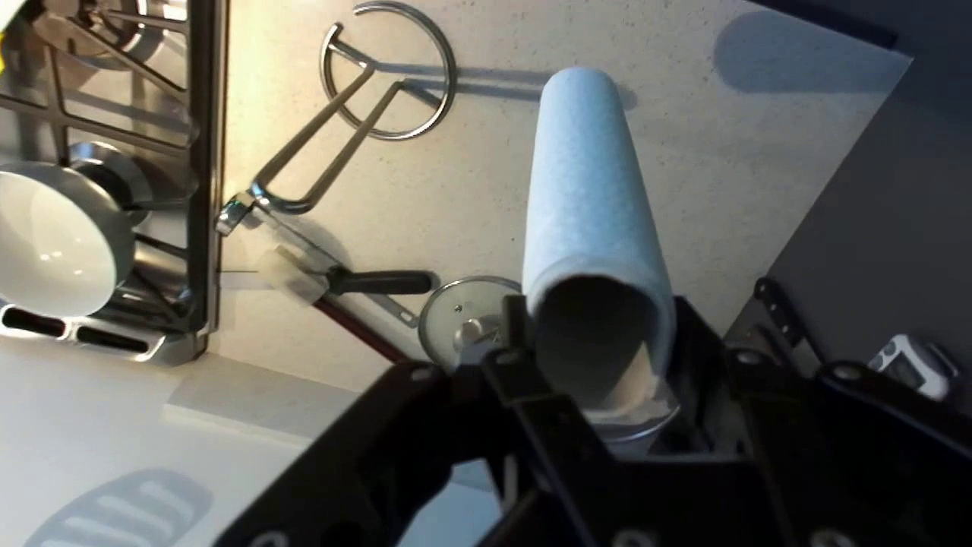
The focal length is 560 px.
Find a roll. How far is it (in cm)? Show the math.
Location: (593, 175)
Edge pixels: (523, 264), (657, 233)
Span in pixels = √((657 − 523)² + (264 − 233)²) = 138 px
True span ≈ 4.3 cm
Distance = focal length × true span / span in pixels = 560 × 4.3 / 138 = 17.4 cm
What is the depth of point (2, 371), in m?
0.694
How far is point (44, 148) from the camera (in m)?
0.629
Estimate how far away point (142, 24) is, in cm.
57.6
